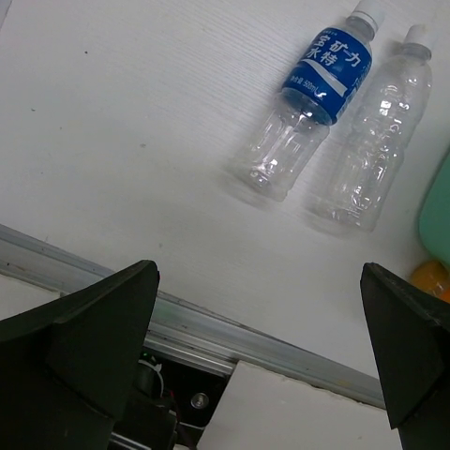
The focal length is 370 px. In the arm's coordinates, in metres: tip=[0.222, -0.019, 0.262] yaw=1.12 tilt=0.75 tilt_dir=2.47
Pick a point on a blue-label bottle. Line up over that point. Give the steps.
Blue-label bottle: pixel (326, 79)
Where the gripper would land: (219, 207)
Offset right in the image ≈ 0.094 m
Offset up in the image ≈ 0.121 m
Image right, in the arm's axes = (cos(yaw), sin(yaw)) = (cos(1.12), sin(1.12)) = (0.436, 0.900)
Image up, in the arm's axes = (-sin(yaw), cos(yaw)) = (-0.900, 0.436)
Move = offset right × image right + offset up × image up = 0.094 × (0.436, 0.900) + 0.121 × (-0.900, 0.436) = (-0.068, 0.137) m
New position = tip + move = (0.222, -0.019) + (-0.068, 0.137) = (0.154, 0.118) m
Distance to move = √((-0.068)² + 0.137²) = 0.153 m
Lined up to begin with (within 0.02 m)? 0.153 ≥ 0.02, so no
